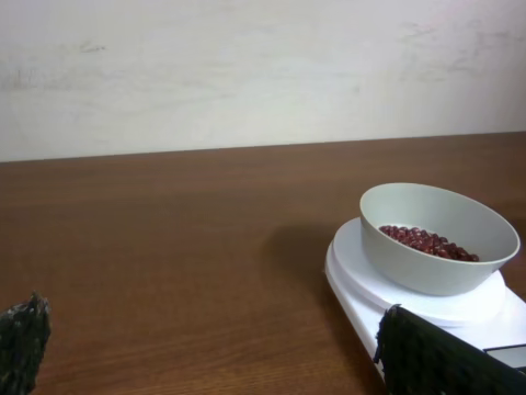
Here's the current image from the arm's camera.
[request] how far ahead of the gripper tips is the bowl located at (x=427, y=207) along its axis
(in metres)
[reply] 0.241 metres
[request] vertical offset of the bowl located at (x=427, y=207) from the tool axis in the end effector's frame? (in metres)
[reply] down 0.091 metres
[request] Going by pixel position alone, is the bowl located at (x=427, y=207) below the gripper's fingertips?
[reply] no
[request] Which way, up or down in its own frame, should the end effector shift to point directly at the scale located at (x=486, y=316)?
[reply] down
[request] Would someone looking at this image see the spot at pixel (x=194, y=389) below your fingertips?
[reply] yes
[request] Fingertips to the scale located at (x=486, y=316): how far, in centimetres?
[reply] 29.4 centimetres
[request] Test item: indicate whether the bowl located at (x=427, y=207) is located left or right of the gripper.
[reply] right
